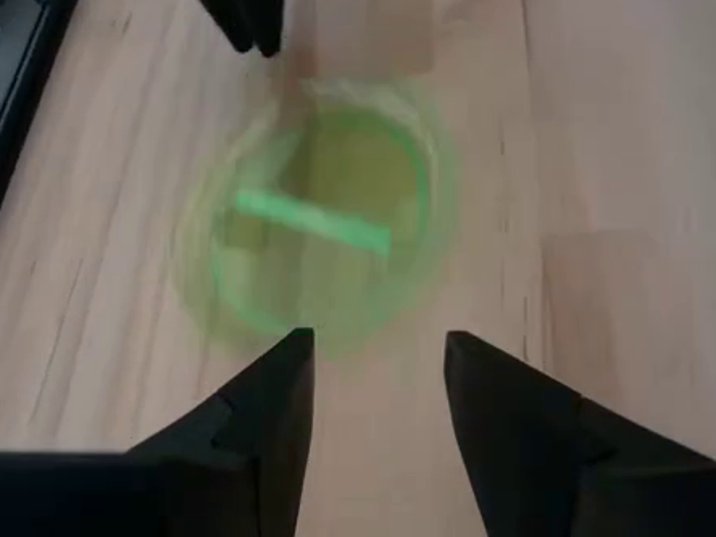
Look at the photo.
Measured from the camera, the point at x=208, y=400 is 70 millimetres away.
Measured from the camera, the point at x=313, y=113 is 287 millimetres away.
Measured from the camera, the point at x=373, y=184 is 251 millimetres away.
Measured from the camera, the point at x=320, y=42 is 309 millimetres away.
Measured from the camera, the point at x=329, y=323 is 231 millimetres away.
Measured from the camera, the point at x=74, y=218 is 338 millimetres away.
